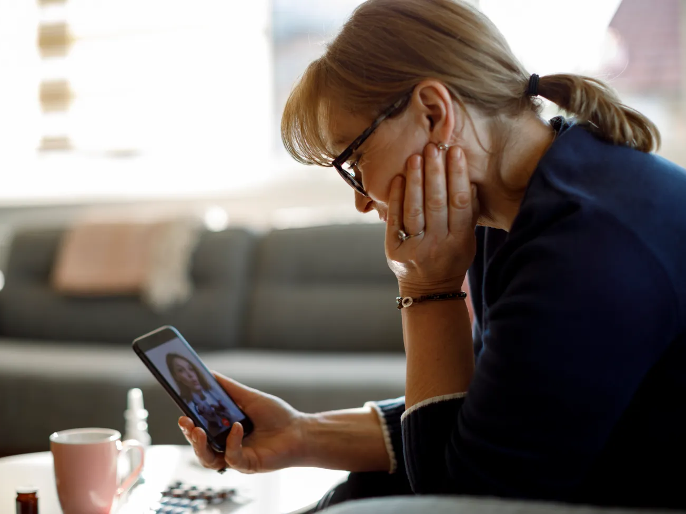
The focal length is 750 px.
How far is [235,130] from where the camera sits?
3.41 meters

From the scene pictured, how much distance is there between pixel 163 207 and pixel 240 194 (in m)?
0.39

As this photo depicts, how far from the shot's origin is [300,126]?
38.6 inches

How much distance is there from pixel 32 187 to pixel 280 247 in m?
1.75

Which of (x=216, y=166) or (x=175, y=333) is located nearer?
(x=175, y=333)

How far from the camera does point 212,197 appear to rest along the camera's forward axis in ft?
11.1

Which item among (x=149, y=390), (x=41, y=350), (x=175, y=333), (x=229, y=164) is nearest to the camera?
(x=175, y=333)

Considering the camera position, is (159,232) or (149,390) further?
(159,232)

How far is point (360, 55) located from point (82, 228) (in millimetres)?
2353

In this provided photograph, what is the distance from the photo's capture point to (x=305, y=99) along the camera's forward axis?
944 mm

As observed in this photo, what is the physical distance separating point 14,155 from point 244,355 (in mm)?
2087

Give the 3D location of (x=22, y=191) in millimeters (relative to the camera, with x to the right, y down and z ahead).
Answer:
(-1605, -328, 3719)

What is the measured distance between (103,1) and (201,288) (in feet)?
5.61

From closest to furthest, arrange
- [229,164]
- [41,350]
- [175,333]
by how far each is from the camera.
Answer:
[175,333] → [41,350] → [229,164]

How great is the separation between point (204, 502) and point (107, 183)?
286 centimetres

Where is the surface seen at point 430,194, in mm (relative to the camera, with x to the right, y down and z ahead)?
(103, -74, 882)

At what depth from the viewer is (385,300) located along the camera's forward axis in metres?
2.40

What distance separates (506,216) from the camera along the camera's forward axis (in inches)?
36.0

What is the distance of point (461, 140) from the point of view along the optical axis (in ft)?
2.84

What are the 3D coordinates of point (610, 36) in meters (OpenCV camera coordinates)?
(1.01, -0.83, 2.83)

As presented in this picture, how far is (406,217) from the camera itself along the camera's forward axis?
91 cm

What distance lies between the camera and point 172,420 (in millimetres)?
1996
